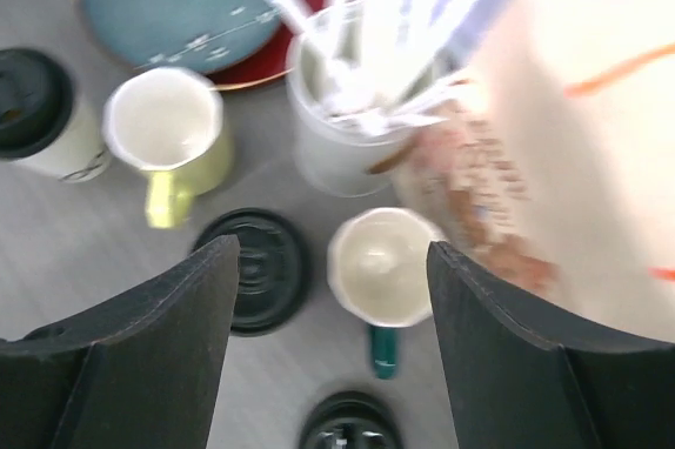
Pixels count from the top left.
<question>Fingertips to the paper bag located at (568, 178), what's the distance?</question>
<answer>About 12.6 centimetres</answer>
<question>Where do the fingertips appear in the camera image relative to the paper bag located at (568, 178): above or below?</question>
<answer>Below</answer>
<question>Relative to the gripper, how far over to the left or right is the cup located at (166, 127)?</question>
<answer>12.8 centimetres to the left</answer>
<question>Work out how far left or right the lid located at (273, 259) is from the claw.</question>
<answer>4.2 centimetres to the left</answer>
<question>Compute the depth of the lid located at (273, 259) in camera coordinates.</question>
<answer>About 30.8 centimetres</answer>
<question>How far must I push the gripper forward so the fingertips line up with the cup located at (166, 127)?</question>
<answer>About 17.7 centimetres</answer>
